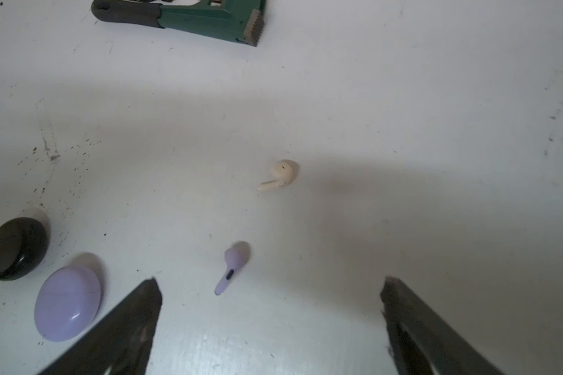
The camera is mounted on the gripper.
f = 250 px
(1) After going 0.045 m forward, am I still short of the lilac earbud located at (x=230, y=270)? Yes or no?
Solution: yes
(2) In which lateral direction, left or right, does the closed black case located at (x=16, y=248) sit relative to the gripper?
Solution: Left for the closed black case located at (x=16, y=248).
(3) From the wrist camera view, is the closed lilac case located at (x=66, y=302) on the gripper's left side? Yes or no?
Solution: yes
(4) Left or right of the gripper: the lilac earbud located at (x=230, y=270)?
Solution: Left.
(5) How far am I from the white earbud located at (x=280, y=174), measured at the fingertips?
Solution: It measures 0.113 m.
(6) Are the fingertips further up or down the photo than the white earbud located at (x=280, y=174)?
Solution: The fingertips are further down in the photo.
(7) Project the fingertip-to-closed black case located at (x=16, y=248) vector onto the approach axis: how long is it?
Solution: Approx. 0.093 m.
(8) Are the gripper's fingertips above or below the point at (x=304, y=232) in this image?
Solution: In the image, the gripper's fingertips are below the point at (x=304, y=232).
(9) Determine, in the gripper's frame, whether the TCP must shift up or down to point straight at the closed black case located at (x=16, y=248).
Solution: For pointing at the closed black case located at (x=16, y=248), the required vertical shift in the gripper's own frame is down.
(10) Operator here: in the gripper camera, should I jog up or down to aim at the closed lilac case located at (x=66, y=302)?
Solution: Head down to aim at the closed lilac case located at (x=66, y=302).
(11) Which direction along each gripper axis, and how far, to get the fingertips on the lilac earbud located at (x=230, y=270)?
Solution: The hand-frame displacement from the fingertips to the lilac earbud located at (x=230, y=270) is 0.028 m to the left, 0.066 m down and 0.065 m forward.
